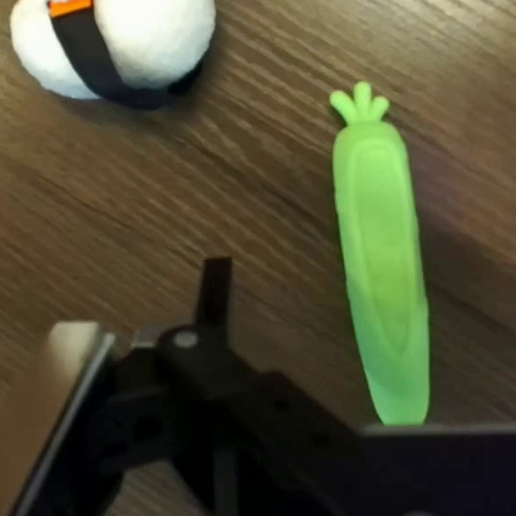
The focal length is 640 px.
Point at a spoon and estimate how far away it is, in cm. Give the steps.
Location: (383, 246)
Endpoints: (343, 260), (420, 249)
Size in the image = √((420 - 343)² + (260 - 249)²) = 78 px
Physical size ≈ 2.1 cm
Distance from the camera = focal length × physical size / size in the image = 640 × 2.1 / 78 = 17.2 cm
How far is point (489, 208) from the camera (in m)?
0.19
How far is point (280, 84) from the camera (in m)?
0.19
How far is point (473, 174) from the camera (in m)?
0.19
